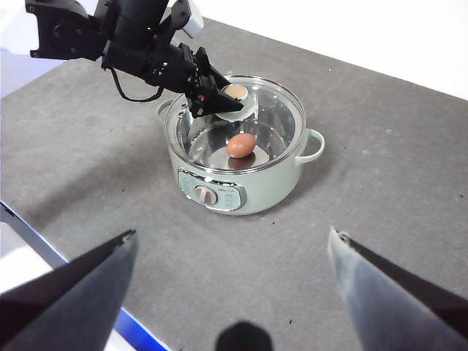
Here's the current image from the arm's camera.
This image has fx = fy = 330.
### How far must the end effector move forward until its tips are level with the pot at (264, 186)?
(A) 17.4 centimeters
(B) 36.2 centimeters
(B) 36.2 centimeters

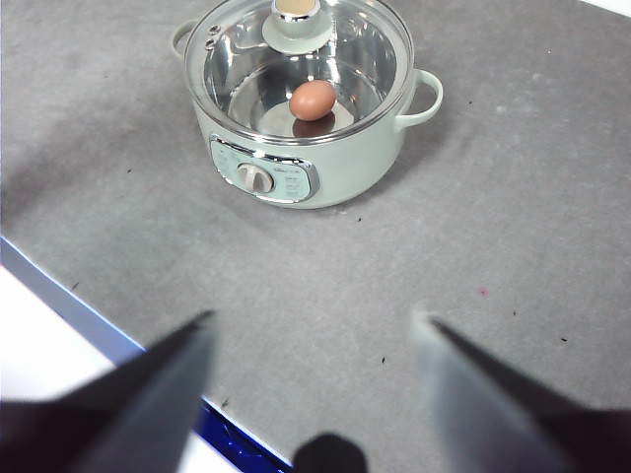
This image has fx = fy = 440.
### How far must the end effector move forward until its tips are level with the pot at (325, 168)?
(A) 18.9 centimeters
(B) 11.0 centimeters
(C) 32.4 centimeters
(C) 32.4 centimeters

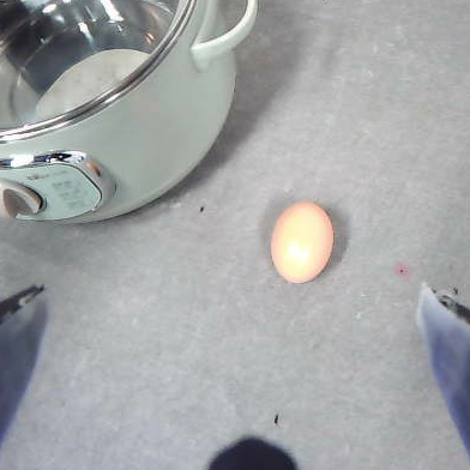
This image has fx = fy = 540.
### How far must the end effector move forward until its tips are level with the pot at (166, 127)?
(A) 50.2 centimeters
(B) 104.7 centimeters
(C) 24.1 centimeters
(C) 24.1 centimeters

